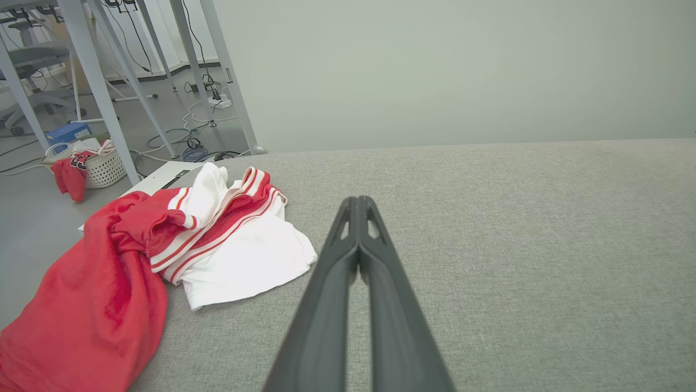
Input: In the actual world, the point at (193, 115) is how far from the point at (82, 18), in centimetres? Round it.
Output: 106 centimetres
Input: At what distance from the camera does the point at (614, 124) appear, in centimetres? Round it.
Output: 61 centimetres
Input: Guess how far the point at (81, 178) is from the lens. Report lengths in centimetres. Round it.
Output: 101 centimetres
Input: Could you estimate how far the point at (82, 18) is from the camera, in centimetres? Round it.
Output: 71 centimetres
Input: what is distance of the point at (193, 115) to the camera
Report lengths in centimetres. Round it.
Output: 174 centimetres
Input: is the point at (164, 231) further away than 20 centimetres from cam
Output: yes
